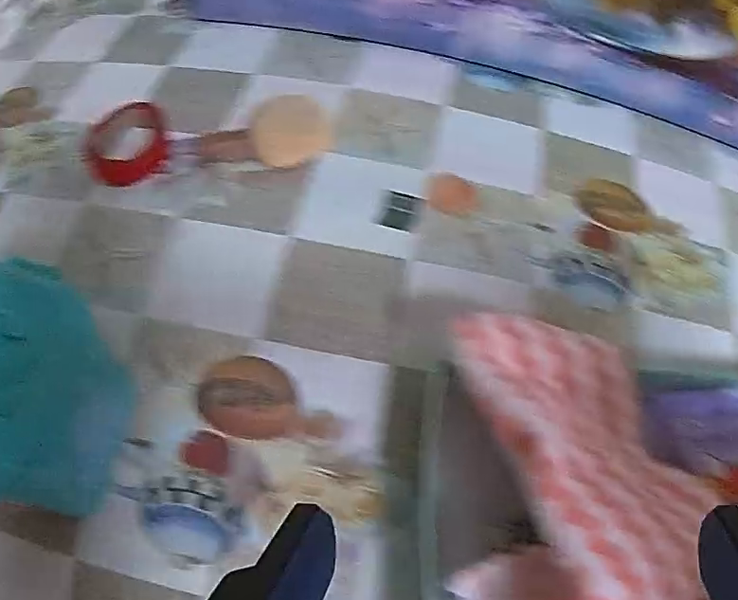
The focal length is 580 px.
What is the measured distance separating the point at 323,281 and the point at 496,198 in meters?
0.114

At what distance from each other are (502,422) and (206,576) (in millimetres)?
146

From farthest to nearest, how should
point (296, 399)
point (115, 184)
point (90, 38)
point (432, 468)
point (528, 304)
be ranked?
point (90, 38) → point (115, 184) → point (528, 304) → point (296, 399) → point (432, 468)

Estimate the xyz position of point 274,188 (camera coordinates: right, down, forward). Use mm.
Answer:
(-56, -64, 328)

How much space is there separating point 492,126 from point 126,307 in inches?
9.69

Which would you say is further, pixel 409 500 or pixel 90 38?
pixel 90 38

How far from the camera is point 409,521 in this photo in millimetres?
244

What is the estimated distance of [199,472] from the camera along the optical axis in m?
0.250

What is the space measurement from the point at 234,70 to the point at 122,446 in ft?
0.838

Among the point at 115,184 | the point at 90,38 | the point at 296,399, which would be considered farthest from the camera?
the point at 90,38

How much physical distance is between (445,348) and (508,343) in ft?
0.167

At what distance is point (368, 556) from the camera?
23.5cm

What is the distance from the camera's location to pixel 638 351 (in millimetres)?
290

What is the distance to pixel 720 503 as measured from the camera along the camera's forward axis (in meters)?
0.206

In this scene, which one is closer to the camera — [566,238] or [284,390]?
[284,390]

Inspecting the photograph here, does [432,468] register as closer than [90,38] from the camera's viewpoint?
Yes

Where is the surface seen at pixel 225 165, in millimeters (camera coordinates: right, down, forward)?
(-88, -80, 336)

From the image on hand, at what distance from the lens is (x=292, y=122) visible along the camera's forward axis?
33.3 centimetres

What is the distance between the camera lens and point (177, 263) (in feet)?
0.990

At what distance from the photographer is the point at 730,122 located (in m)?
0.369

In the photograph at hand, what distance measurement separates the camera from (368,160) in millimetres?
341

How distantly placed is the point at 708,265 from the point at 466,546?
0.233m

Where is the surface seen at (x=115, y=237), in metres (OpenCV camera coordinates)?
(-0.146, -0.037, 0.308)
